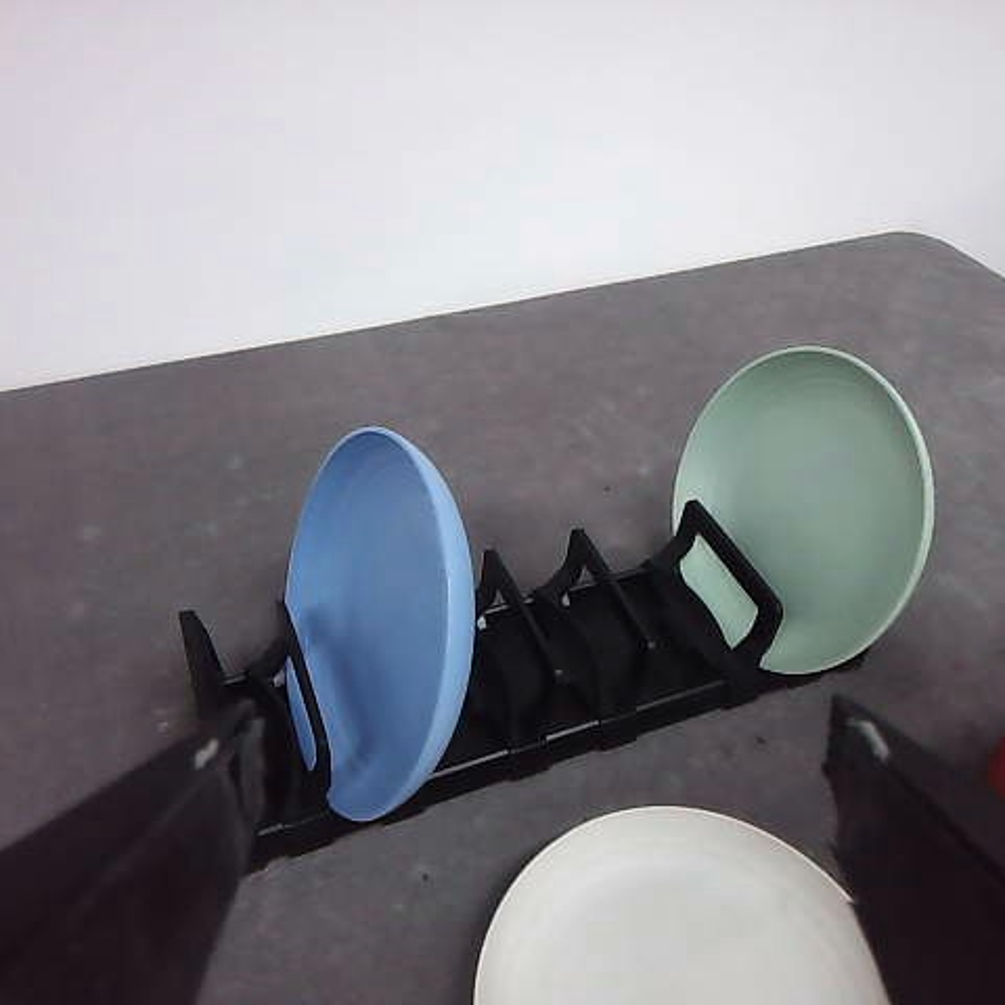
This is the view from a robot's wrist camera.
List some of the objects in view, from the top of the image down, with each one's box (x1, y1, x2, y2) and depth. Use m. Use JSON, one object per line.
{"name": "green plate", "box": [674, 345, 934, 674], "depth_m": 0.603}
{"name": "blue plate", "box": [285, 427, 475, 821], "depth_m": 0.519}
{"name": "black dish rack", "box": [180, 500, 823, 869], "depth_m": 0.579}
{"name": "white plate", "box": [475, 806, 888, 1005], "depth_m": 0.489}

